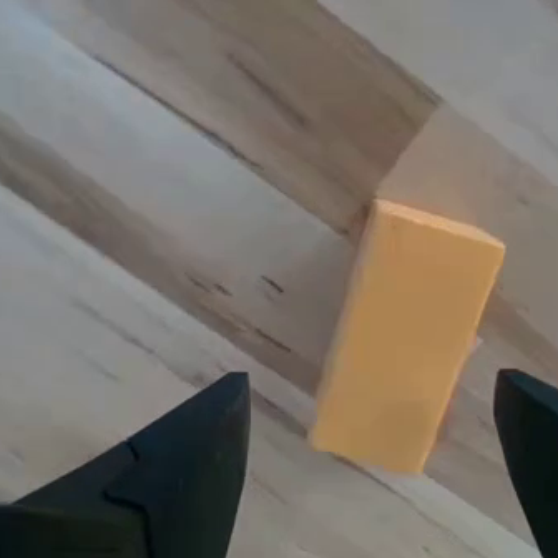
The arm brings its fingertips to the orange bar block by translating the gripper 0.3 inches right, 0.1 inches up and 0.8 inches forward.
